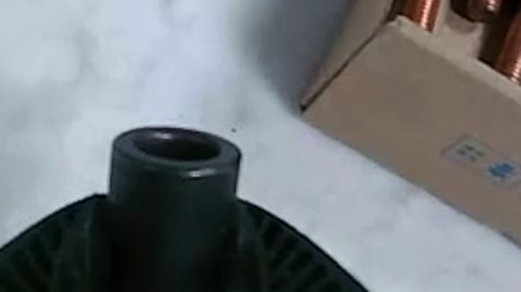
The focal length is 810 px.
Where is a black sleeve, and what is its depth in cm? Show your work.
Location: (166, 274)
Opposite edges: (94, 260), (256, 260)
Span in the image = 256 − 94 = 162 px
Actual span ≈ 2.4 cm
Depth = focal length × actual span / span in the image = 810 × 2.4 / 162 = 12.0 cm
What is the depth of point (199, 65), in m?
0.23
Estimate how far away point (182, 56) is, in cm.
22.6
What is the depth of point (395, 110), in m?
0.20
